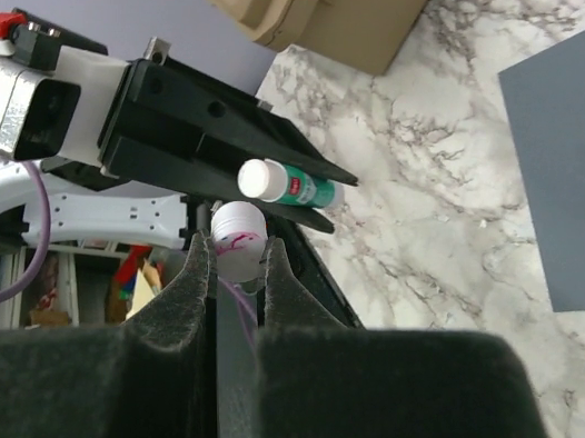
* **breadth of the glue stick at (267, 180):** 2 centimeters
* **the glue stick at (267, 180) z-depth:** 20 centimeters
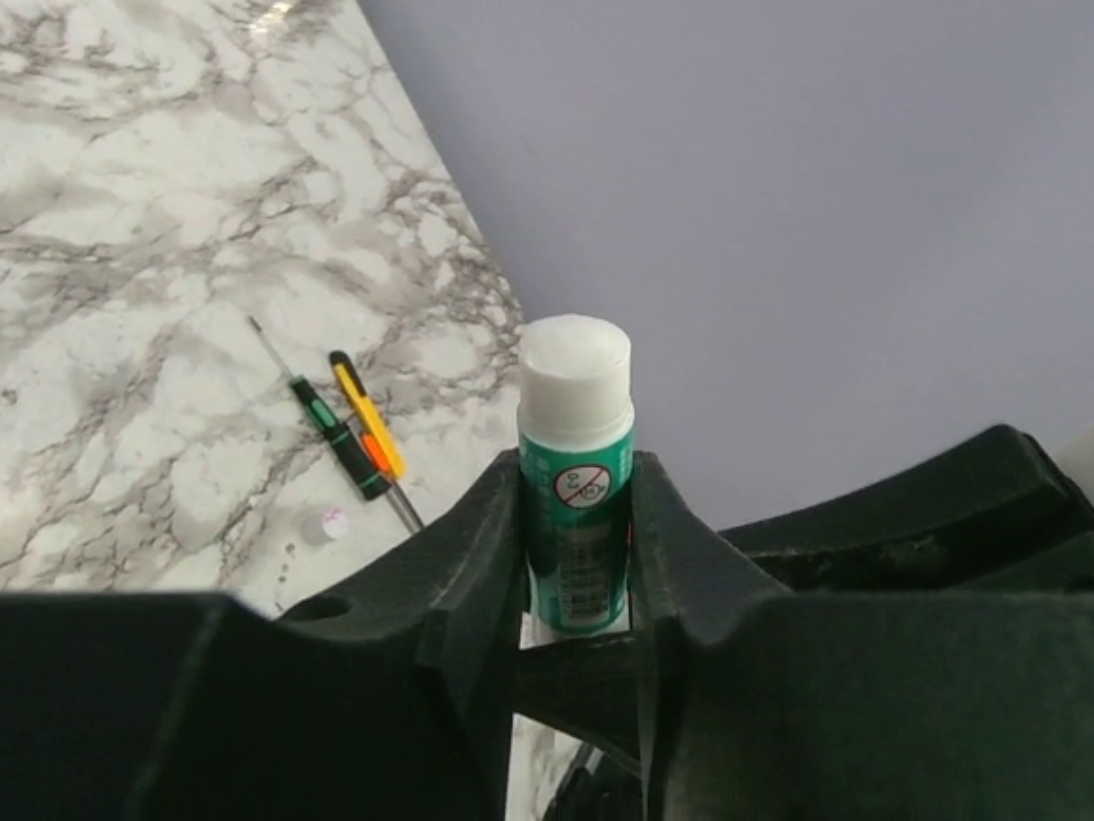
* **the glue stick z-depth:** 12 centimeters
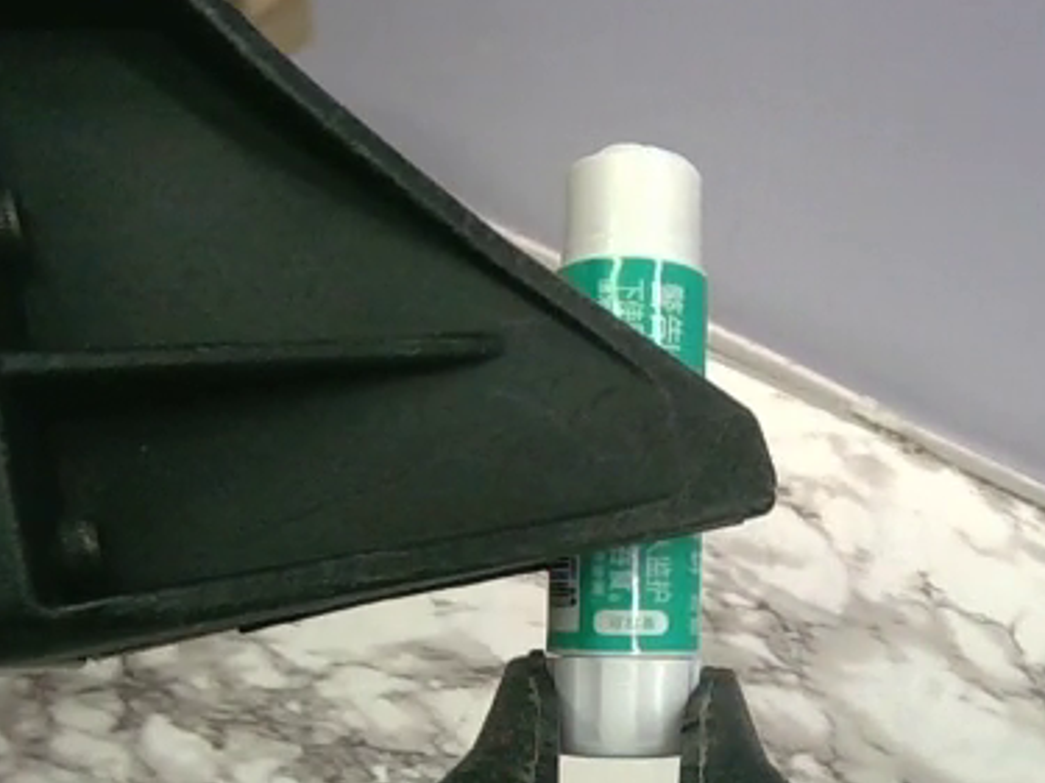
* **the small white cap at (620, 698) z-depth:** 13 centimeters
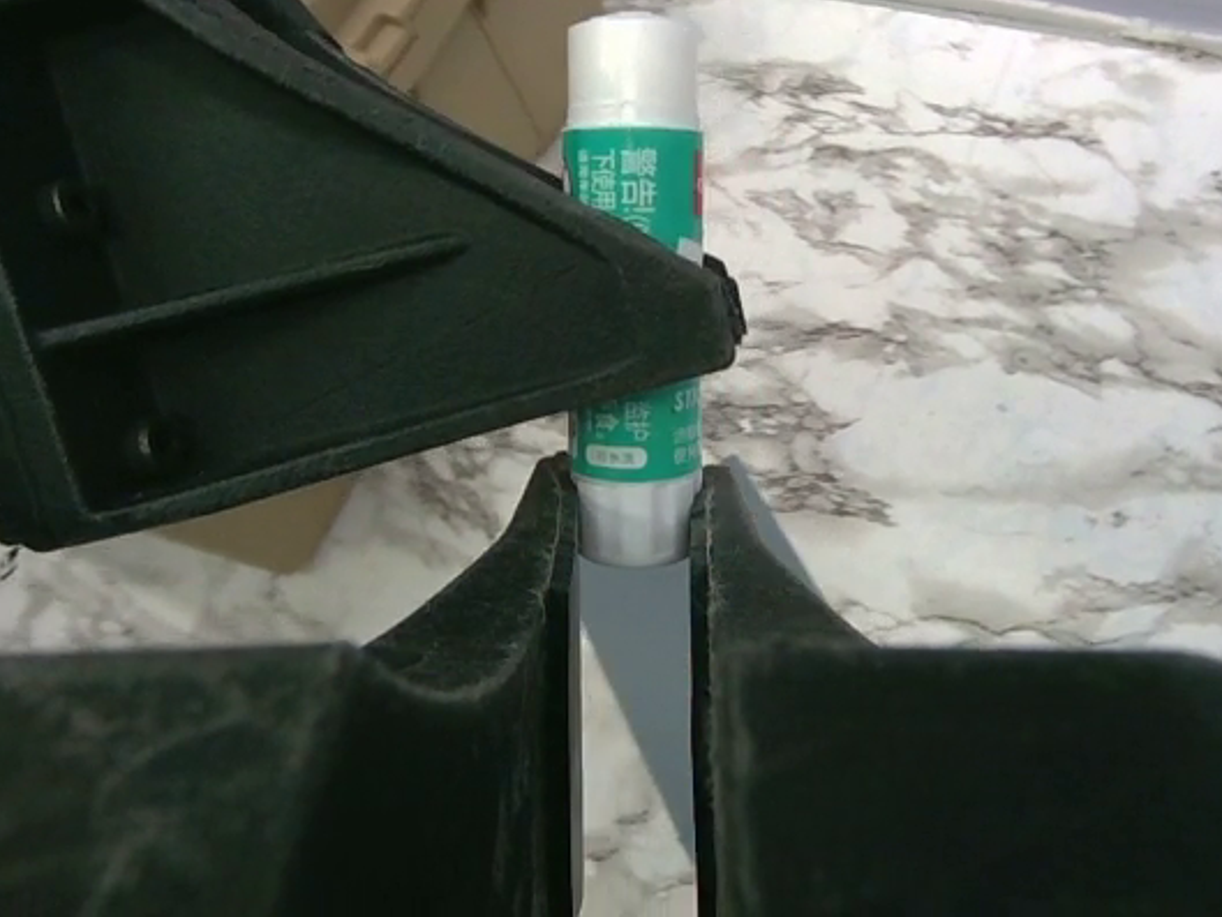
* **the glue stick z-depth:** 12 centimeters
